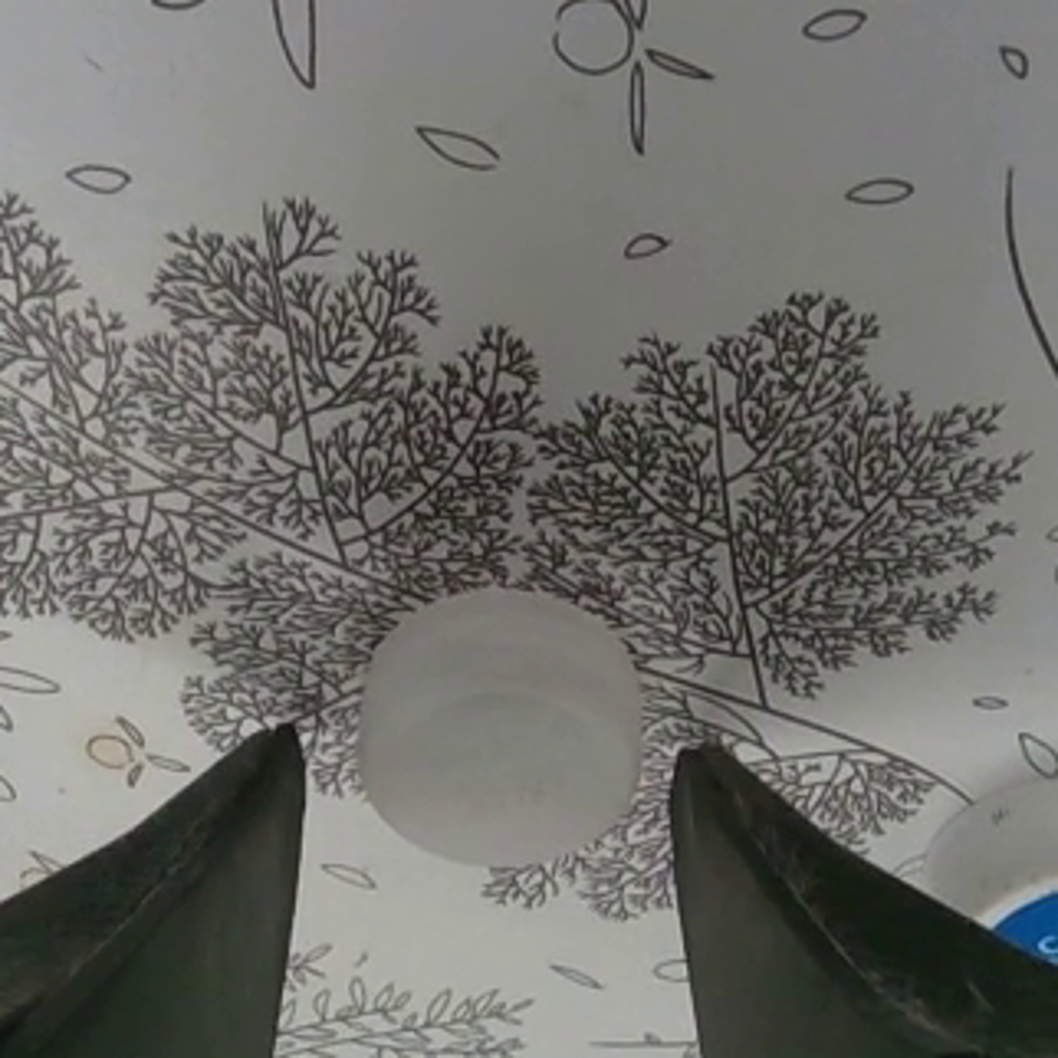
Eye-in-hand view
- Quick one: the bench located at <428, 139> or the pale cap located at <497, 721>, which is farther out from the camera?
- The pale cap.
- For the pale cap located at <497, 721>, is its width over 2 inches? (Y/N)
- N.
